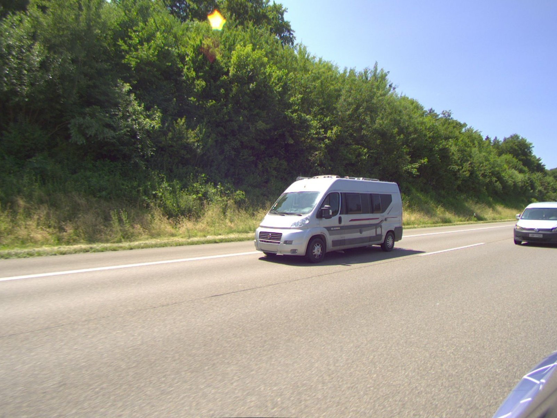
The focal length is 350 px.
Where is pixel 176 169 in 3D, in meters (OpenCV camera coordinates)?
(-6.41, -2.37, 21.24)

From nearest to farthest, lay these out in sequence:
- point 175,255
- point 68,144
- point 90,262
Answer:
1. point 90,262
2. point 175,255
3. point 68,144

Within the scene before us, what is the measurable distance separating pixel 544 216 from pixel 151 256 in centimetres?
1726

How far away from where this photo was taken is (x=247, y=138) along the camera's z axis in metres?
26.2

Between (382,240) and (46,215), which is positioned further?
(46,215)

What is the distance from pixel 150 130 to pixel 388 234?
51.5 ft

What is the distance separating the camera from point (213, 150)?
23.9 meters

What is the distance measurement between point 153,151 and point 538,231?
66.0 feet

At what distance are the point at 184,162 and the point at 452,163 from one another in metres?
42.2

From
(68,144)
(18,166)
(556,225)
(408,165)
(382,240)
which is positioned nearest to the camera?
(382,240)

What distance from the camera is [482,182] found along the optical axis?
60.0m

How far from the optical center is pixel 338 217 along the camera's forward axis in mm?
10339

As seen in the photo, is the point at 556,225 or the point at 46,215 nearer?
the point at 46,215

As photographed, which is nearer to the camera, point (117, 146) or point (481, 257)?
point (481, 257)

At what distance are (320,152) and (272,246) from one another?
2261cm

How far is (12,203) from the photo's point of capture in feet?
44.0

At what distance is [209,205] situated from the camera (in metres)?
20.1

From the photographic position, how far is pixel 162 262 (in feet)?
29.7

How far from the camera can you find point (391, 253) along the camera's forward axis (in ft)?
38.0

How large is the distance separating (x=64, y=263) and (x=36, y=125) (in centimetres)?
1198

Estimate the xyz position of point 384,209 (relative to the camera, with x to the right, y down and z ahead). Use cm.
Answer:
(363, 0, 1214)

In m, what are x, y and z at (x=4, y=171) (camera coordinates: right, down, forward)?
(-12.28, -1.60, 14.70)

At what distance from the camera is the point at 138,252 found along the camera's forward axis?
11.1 m
